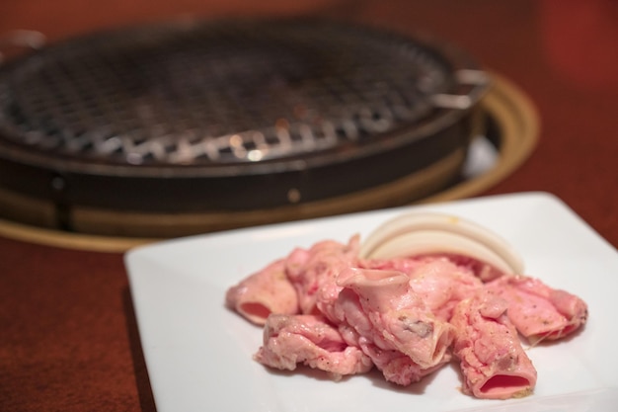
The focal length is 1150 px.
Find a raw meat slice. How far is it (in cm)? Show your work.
Pixel: (392, 315)
Edges: (339, 276), (444, 354)
Size in pixels = √((444 − 339)² + (354 − 276)²) = 131 px
Real size ≈ 5.2 cm
Distance = focal length × real size / size in pixels = 1150 × 5.2 / 131 = 45.6 cm
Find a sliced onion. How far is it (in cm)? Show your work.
Pixel: (439, 240)
Edges: (370, 234), (516, 252)
Size in pixels = √((516 − 370)² + (252 − 234)²) = 147 px
Real size ≈ 6.5 cm
Distance = focal length × real size / size in pixels = 1150 × 6.5 / 147 = 50.9 cm
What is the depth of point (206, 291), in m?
0.521
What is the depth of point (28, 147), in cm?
63.2
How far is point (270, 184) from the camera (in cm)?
60.6
